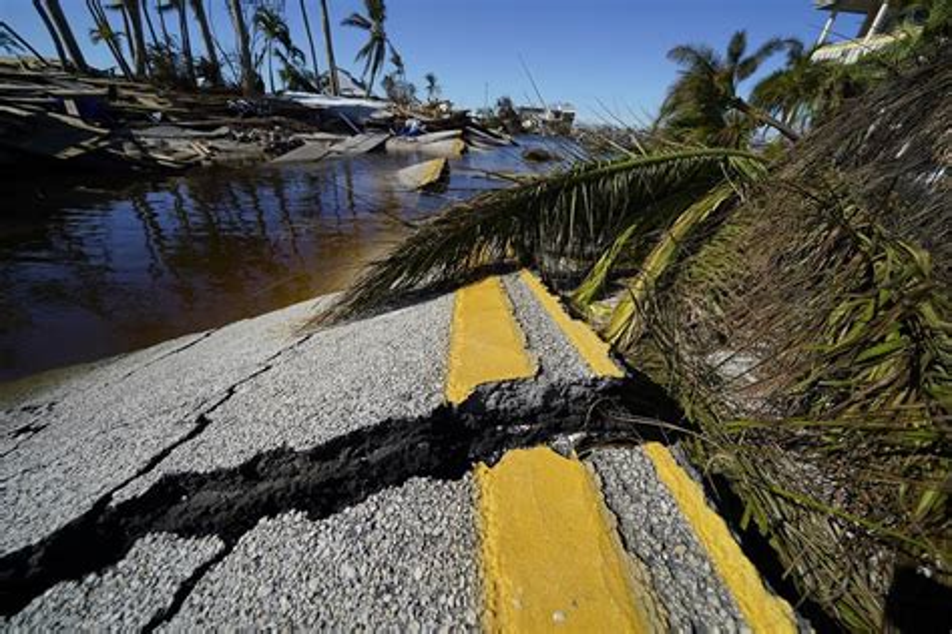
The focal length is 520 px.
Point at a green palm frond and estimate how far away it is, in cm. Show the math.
Position in the image: (541, 221)
Edge pixels: (324, 318), (758, 157)
Size in pixels = sqrt((758 - 324)^2 + (318 - 157)^2) = 463 px
True size: about 170.0 cm
Distance = focal length * true size / size in pixels = 520 * 170.0 / 463 = 190.9 cm
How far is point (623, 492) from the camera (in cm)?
100.4
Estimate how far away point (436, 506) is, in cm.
101.3
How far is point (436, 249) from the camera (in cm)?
188.1
